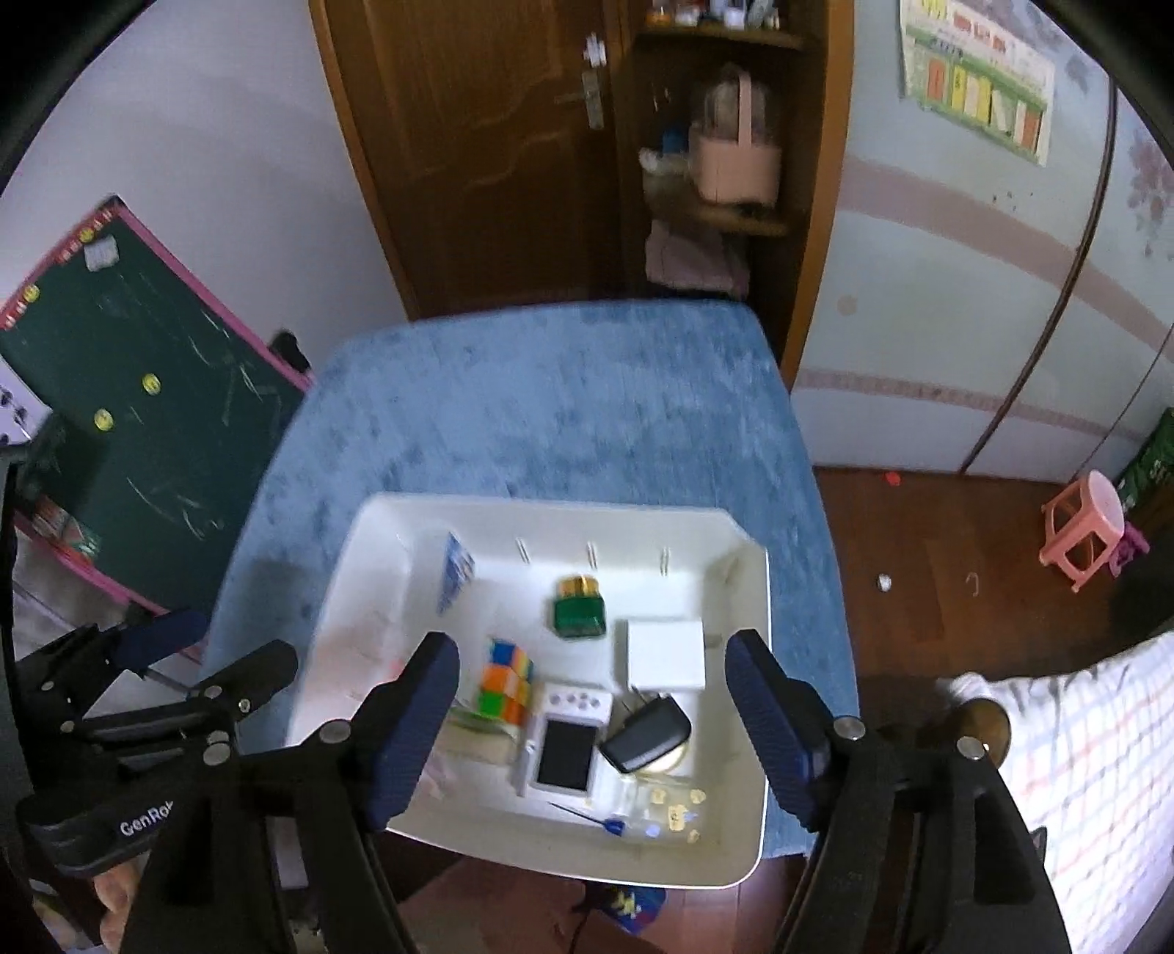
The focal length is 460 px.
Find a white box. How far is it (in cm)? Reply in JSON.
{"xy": [666, 652], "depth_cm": 30.3}
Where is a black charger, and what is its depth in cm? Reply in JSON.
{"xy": [650, 730], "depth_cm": 26.2}
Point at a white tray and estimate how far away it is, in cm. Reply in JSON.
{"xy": [344, 579], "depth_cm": 30.5}
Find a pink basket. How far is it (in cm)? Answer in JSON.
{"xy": [734, 161], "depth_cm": 64.6}
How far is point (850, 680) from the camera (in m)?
0.300
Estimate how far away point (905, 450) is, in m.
1.091
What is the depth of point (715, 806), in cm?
26.3
